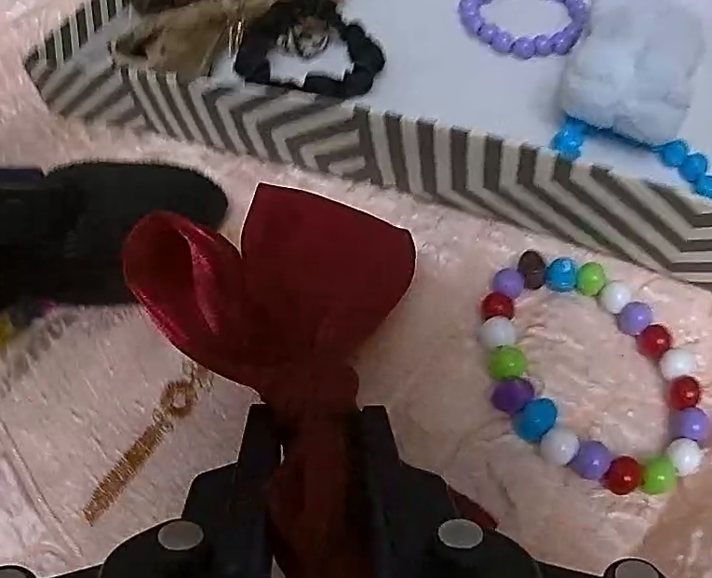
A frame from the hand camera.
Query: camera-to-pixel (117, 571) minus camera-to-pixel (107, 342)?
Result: Around -10.4 cm.
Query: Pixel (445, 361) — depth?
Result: Around 15.4 cm.
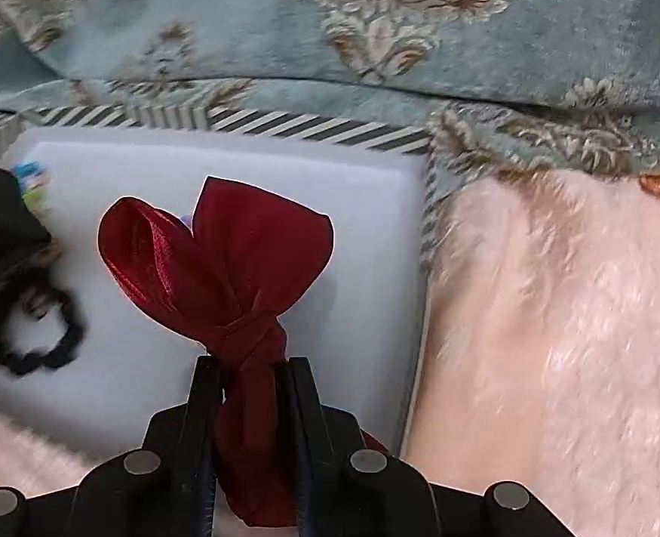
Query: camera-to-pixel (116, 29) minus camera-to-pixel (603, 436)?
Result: Around 14.2 cm.
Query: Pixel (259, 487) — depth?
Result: Around 9.7 cm.
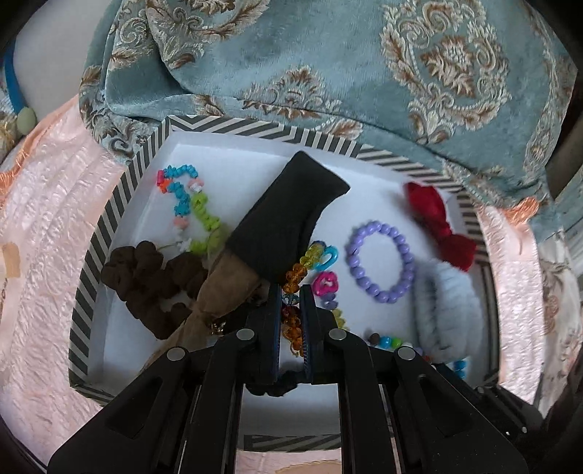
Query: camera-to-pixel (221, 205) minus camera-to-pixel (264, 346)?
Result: Around 9.5 cm.
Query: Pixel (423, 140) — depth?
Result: Around 22.8 cm.
